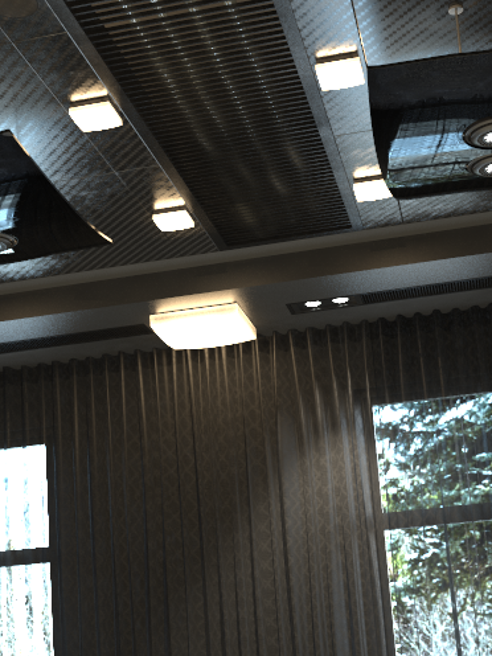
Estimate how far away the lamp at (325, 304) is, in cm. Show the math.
Edges: (289, 308), (363, 299)
Actual size ≈ 42.0 cm
Size in the image = √((363 − 289)² + (308 − 299)²) = 75 px
Focal length ≈ 1170 px
Distance = focal length × actual size ÷ size in the image = 1170 × 42.0 ÷ 75 = 655.2 cm
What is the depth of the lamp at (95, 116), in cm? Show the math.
Edges: (72, 120), (117, 111)
Actual size ≈ 17.5 cm
Size in the image = √((117 − 72)² + (120 − 111)²) = 46 px
Distance = focal length × actual size ÷ size in the image = 1170 × 17.5 ÷ 46 = 445.1 cm
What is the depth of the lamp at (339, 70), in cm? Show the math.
Edges: (317, 77), (361, 66)
Actual size ≈ 17.0 cm
Size in the image = √((361 − 317)² + (77 − 66)²) = 45 px
Distance = focal length × actual size ÷ size in the image = 1170 × 17.0 ÷ 45 = 442.0 cm
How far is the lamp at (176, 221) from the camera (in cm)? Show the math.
Edges: (154, 222), (192, 218)
Actual size ≈ 18.4 cm
Size in the image = √((192 − 154)² + (222 − 218)²) = 38 px
Distance = focal length × actual size ÷ size in the image = 1170 × 18.4 ÷ 38 = 566.5 cm
